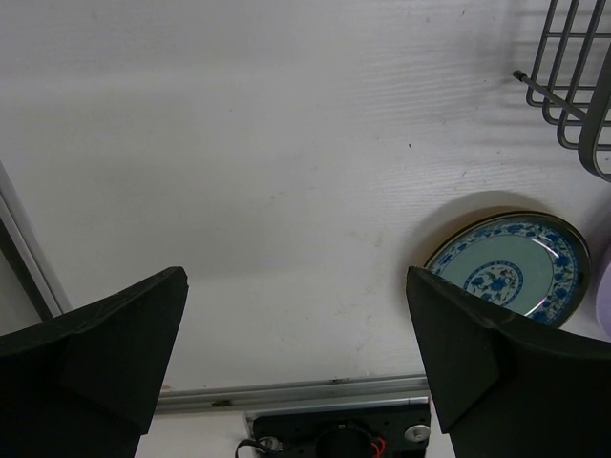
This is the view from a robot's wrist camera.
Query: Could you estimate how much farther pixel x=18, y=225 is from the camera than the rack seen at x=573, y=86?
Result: Approx. 97 millimeters.
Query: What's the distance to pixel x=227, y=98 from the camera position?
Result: Approx. 258 millimeters.
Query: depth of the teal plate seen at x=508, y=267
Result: Approx. 320 millimeters.
